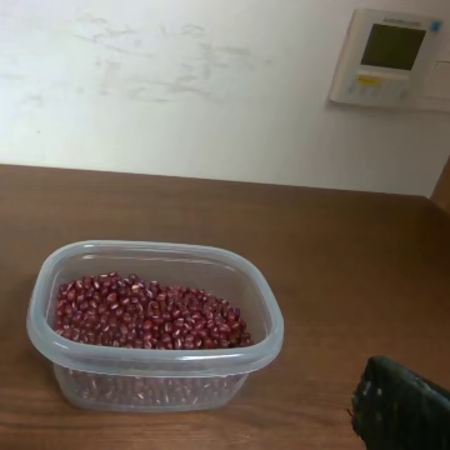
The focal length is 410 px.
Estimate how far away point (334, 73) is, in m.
0.58
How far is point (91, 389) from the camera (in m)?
0.25
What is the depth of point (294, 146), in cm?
62.5
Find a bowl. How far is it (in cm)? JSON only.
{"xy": [114, 379], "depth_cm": 24.0}
